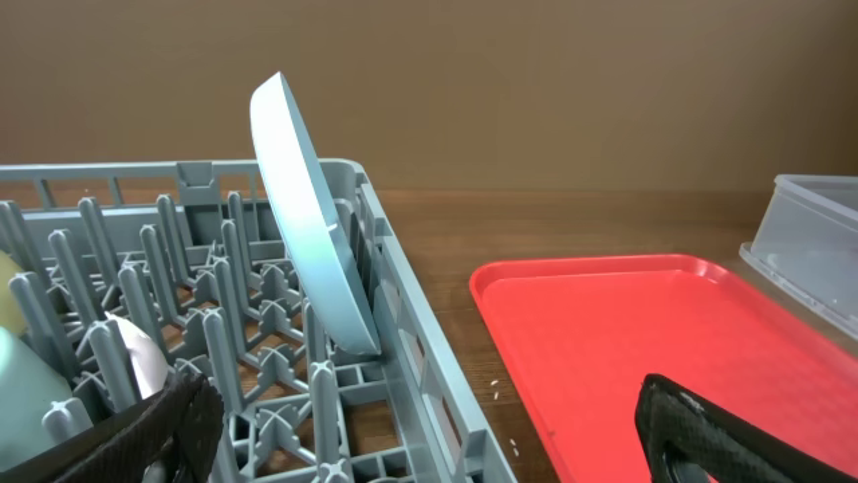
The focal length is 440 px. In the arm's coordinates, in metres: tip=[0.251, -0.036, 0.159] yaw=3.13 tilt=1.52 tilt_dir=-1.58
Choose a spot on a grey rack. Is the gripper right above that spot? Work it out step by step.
Grey rack: pixel (109, 256)
Spot straight below the gripper: below the picture
Error right in the picture ≈ -0.253 m
Error up in the picture ≈ 0.233 m
Picture right, in the arm's axes = (cos(yaw), sin(yaw)) = (cos(3.13), sin(3.13)) = (-1.000, 0.012)
Picture up, in the arm's axes = (-sin(yaw), cos(yaw)) = (-0.012, -1.000)
Move = error right * picture right + error up * picture up = -0.253 * (-1.000, 0.012) + 0.233 * (-0.012, -1.000) = (0.250, -0.236) m
Target = tip + move = (0.251, -0.036) + (0.250, -0.236) = (0.501, -0.272) m
Length of the move = sqrt(0.250^2 + (-0.236)^2) = 0.344 m
Lined up (within 0.02 m)? 0.344 >= 0.02, so no
